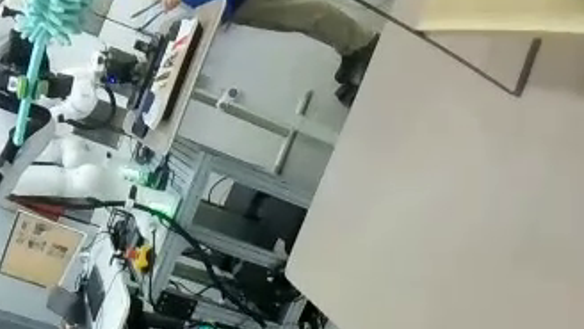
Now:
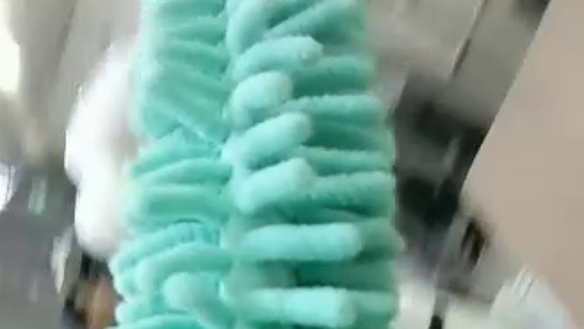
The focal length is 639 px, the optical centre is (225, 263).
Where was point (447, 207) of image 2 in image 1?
[280, 292]
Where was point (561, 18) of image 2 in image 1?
[375, 92]
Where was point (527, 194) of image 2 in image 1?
[349, 266]
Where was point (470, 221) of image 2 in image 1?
[307, 305]
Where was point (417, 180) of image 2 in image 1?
[248, 269]
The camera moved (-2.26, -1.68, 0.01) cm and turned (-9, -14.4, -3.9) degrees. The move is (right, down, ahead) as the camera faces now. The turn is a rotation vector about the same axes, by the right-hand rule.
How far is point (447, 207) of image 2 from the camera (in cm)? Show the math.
Match in image 1: (280, 292)
Lens distortion: too large to triangulate
Depth by eye ≈ 248.4 cm
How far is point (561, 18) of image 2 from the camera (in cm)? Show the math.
Match in image 1: (375, 92)
Lens distortion: too large to triangulate
Depth by eye ≈ 83.9 cm
